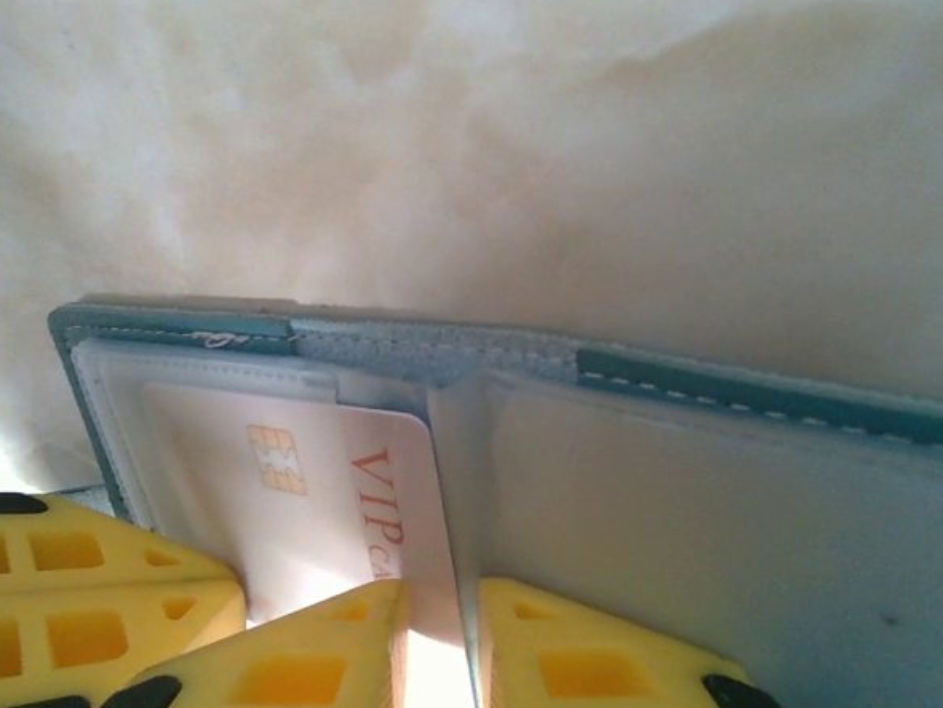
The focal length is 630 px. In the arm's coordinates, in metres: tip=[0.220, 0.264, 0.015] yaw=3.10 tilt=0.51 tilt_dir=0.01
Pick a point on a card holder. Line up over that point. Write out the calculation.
Card holder: pixel (755, 515)
Going straight down, the gripper lands at: (442, 608)
Error right in the image: about 0.037 m
Error up in the image: about 0.030 m
Image right, in the arm's axes = (cos(yaw), sin(yaw)) = (cos(3.10), sin(3.10)) = (-0.999, 0.042)
Image up, in the arm's axes = (-sin(yaw), cos(yaw)) = (-0.042, -0.999)
Move = error right * image right + error up * image up = 0.037 * (-0.999, 0.042) + 0.030 * (-0.042, -0.999) = (-0.038, -0.028) m
Target = tip + move = (0.220, 0.264) + (-0.038, -0.028) = (0.182, 0.236) m
Distance to move = sqrt((-0.038)^2 + (-0.028)^2) = 0.047 m
Lined up before the move (within 0.02 m)? 0.047 >= 0.02, so no
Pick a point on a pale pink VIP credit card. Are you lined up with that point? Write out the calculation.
Pale pink VIP credit card: pixel (315, 496)
Going straight down, the gripper lands at: (442, 608)
Error right in the image: about -0.021 m
Error up in the image: about 0.014 m
Image right, in the arm's axes = (cos(yaw), sin(yaw)) = (cos(3.10), sin(3.10)) = (-0.999, 0.042)
Image up, in the arm's axes = (-sin(yaw), cos(yaw)) = (-0.042, -0.999)
Move = error right * image right + error up * image up = -0.021 * (-0.999, 0.042) + 0.014 * (-0.042, -0.999) = (0.020, -0.015) m
Target = tip + move = (0.220, 0.264) + (0.020, -0.015) = (0.240, 0.249) m
Distance to move = sqrt(0.020^2 + (-0.015)^2) = 0.025 m
Lined up (within 0.02 m)? 0.025 >= 0.02, so no
